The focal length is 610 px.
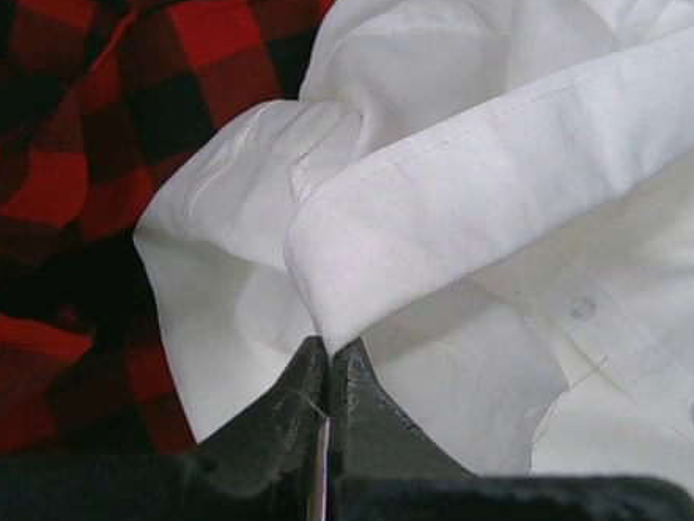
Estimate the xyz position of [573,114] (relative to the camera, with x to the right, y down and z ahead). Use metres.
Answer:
(0.057, -0.037, 0.151)

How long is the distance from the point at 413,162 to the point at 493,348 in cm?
7.0

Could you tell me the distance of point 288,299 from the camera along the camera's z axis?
280 mm

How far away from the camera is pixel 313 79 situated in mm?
304

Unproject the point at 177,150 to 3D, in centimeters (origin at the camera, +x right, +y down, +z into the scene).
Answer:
(-8.5, -5.5, 30.8)

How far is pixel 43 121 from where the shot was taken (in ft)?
0.967

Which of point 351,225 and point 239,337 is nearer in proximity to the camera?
point 351,225

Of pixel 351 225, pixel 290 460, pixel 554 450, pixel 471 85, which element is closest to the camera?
pixel 290 460

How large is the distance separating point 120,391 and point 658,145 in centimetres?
26.2

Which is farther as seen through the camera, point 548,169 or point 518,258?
point 518,258

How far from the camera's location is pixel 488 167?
14.5cm

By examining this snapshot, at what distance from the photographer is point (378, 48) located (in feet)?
0.844

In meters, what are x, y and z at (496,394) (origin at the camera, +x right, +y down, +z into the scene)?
(0.045, 0.040, 0.182)

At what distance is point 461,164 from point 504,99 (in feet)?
0.071

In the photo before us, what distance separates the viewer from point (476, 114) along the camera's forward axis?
148 mm

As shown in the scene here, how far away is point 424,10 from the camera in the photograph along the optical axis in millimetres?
271

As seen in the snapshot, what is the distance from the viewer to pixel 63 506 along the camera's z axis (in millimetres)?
33

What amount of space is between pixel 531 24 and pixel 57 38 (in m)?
0.253

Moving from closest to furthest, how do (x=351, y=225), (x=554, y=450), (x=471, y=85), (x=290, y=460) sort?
1. (x=290, y=460)
2. (x=351, y=225)
3. (x=471, y=85)
4. (x=554, y=450)

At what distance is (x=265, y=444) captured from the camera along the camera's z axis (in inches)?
3.25

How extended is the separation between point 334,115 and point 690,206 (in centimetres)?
16.5

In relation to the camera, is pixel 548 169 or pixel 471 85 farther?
pixel 471 85
